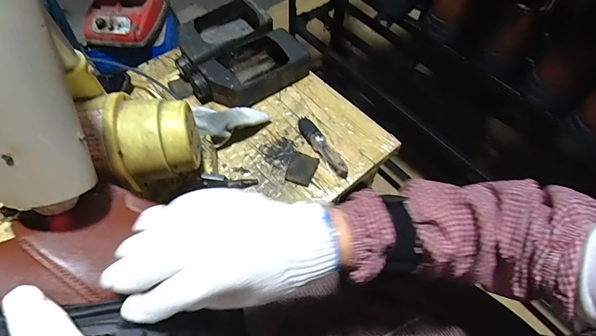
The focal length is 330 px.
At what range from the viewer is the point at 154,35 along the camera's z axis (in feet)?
3.191

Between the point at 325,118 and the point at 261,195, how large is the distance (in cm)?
39.2

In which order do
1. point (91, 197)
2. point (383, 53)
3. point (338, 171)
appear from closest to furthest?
point (91, 197) < point (338, 171) < point (383, 53)

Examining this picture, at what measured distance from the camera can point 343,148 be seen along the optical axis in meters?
0.611

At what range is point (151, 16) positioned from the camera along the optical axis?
95.7 centimetres

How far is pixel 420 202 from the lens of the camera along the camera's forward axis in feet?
0.962

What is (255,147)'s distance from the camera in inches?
24.12

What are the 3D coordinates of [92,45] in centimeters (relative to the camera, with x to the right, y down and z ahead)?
(-59.6, -35.6, 96.1)

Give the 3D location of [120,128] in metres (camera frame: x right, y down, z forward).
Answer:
(-0.199, -0.044, 0.372)

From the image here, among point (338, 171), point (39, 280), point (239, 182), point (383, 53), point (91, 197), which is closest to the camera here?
point (39, 280)

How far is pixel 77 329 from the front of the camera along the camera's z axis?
0.771ft

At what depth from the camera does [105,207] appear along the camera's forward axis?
310 mm

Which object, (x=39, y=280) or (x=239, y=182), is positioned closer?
(x=39, y=280)

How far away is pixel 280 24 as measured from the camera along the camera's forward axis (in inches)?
71.39

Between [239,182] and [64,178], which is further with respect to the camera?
[239,182]

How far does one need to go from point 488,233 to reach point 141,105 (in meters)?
0.384

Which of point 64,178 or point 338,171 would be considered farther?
point 338,171

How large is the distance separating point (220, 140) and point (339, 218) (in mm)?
364

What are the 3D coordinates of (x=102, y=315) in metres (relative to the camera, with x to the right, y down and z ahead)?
(-0.152, 0.115, 0.257)

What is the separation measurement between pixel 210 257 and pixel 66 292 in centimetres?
11.7

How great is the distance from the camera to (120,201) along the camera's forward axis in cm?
32.3

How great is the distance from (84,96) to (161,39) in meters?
0.702

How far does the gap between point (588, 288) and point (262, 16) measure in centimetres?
69.1
